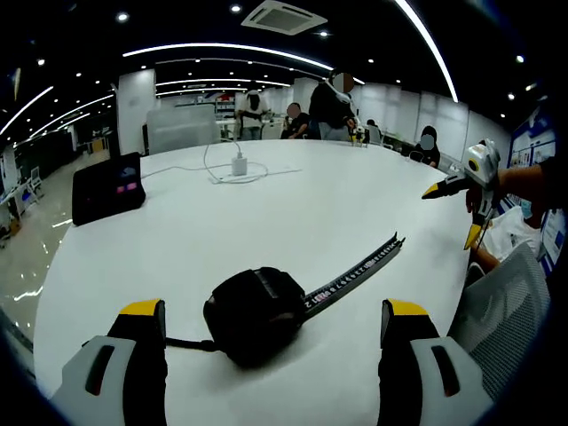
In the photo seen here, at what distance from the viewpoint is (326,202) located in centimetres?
44.0

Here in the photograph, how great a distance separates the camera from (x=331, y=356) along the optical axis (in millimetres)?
150

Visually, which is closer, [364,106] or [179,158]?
[179,158]

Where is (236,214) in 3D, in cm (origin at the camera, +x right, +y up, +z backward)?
(-8.6, 0.4, -36.9)

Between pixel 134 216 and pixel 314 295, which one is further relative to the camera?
pixel 134 216

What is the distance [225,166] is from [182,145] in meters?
0.608

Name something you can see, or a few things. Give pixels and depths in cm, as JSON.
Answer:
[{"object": "case", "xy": [258, 312], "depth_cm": 11.1}, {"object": "blade", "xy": [355, 276], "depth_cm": 22.7}]

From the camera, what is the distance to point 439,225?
14.87 inches

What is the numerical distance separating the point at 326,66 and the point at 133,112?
500.6 centimetres

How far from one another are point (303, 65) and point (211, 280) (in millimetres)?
6042

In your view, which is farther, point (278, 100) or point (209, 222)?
point (278, 100)

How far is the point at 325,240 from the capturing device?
31.5 centimetres

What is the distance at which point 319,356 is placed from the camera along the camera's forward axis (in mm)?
150

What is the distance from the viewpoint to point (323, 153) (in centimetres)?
93.4

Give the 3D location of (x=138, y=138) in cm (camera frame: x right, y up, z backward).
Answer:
(-340.5, 188.5, -327.2)

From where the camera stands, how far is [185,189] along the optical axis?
0.461m

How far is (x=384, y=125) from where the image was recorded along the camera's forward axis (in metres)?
4.680

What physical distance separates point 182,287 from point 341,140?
164.3cm
